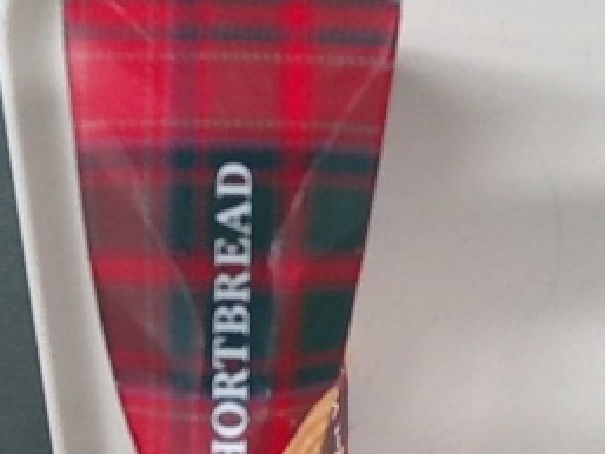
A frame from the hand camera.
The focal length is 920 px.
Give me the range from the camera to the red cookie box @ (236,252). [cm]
10.8 centimetres
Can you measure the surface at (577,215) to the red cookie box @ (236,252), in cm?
12.8 centimetres
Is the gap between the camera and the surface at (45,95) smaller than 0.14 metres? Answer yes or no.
no
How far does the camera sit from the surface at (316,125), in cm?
10.9 centimetres
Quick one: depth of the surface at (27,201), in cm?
21.2 centimetres
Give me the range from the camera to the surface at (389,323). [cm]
21.7 centimetres
